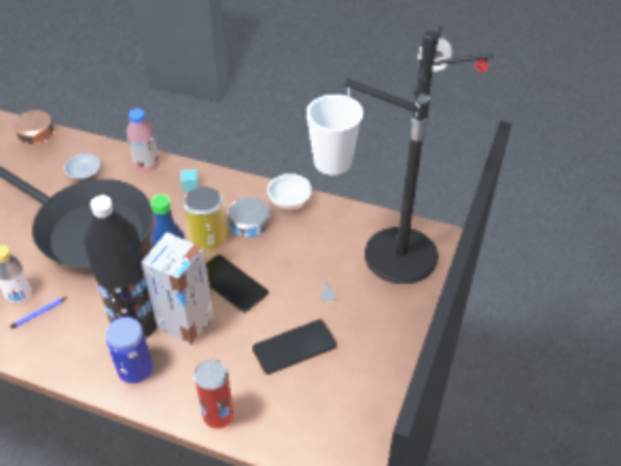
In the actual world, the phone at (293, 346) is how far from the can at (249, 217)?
about 30 cm

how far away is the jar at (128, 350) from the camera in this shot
about 127 cm

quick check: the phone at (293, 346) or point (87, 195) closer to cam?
the phone at (293, 346)

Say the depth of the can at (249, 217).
about 156 cm

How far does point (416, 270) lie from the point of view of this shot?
about 150 cm

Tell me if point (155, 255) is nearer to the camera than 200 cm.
yes

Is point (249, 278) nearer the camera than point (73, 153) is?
yes

